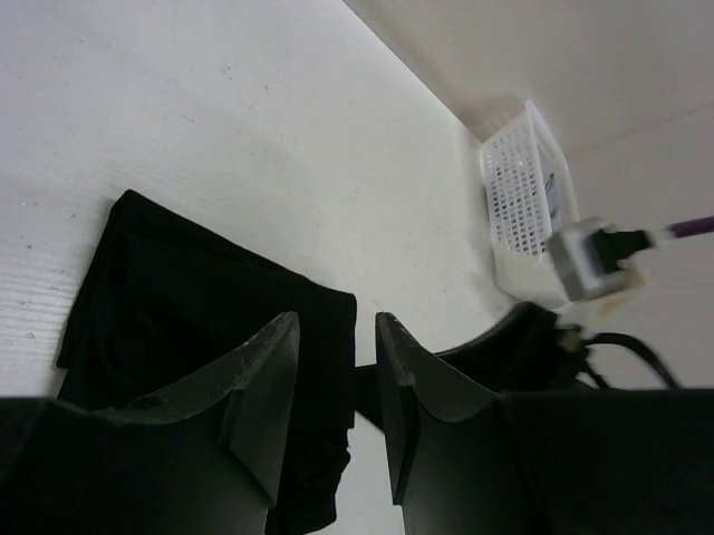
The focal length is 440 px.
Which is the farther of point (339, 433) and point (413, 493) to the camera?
point (339, 433)

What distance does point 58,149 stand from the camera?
0.24 metres

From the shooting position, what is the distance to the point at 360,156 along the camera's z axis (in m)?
0.48

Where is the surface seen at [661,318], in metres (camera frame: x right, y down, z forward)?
(0.529, 0.075, 0.729)

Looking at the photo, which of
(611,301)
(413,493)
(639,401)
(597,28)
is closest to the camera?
(639,401)

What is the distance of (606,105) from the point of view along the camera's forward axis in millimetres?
748

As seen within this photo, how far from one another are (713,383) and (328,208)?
2.214 feet

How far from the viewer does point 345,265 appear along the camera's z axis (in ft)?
1.37

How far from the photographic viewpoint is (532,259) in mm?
641

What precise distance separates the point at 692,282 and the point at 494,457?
870 millimetres

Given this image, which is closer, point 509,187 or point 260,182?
point 260,182

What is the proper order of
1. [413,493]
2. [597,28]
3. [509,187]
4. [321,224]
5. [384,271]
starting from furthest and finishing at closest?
1. [509,187]
2. [597,28]
3. [384,271]
4. [321,224]
5. [413,493]

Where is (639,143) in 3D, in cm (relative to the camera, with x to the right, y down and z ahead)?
(54.9, -24.6, 81.1)

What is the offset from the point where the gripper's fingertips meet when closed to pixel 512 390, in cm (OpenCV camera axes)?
(8.2, 3.8, 5.4)

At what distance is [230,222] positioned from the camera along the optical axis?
324 millimetres

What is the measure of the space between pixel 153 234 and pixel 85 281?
0.05 meters

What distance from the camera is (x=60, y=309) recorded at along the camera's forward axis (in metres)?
0.23

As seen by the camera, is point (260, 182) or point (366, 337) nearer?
point (260, 182)

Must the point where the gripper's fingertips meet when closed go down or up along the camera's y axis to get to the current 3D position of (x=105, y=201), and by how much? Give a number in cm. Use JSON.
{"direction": "up", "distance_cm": 6.0}

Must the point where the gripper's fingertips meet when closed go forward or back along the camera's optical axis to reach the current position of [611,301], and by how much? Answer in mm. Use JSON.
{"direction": "forward", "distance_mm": 65}

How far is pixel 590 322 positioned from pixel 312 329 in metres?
0.21

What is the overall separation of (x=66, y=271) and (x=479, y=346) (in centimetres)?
22.1

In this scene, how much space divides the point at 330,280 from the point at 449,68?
1.513 ft

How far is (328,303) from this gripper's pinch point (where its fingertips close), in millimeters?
223

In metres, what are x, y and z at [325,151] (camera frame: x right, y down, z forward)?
(-0.023, -0.122, 0.432)

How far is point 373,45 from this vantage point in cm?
55.8

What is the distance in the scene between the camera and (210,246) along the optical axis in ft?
0.98
